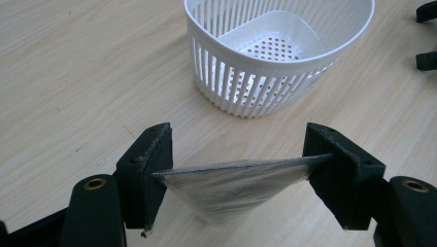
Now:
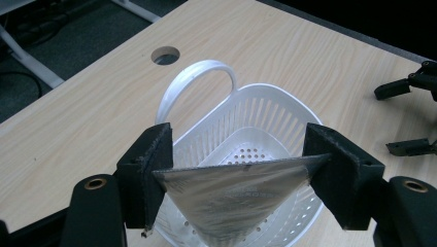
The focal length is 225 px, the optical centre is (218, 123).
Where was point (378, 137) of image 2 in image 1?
[409, 53]
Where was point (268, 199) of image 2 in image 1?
on the gripper
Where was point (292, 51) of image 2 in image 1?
out of view
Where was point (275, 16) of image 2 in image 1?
out of view
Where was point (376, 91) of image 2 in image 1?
[419, 9]
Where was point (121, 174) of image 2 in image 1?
on the gripper
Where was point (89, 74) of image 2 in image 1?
out of view
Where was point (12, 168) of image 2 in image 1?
[49, 18]
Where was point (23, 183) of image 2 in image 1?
[59, 31]
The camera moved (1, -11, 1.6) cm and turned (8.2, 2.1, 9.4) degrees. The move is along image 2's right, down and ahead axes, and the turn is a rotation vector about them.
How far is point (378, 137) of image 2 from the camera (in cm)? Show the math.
Same point in image 1: (409, 53)
Lens distortion: small
Without the rotation = (409, 53) rotated by (-8.2, -2.1, -9.4) degrees = (378, 61)
Disparity in y = 61 − 137 = -76 px
Pixels from centre = 61 − 123 = -62 px
Depth = (focal length × move down − pixels from centre × move ahead) / disparity = (225 × (-11) − (-62) × 1.6) / (-76) = (-2475 − (-99.2)) / (-76) = -2375.8 / (-76) = 31.3 cm
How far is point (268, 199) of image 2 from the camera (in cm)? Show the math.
Same point in image 1: it moves with the camera, so can't triangulate
Estimated depth ≈ 8.2 cm
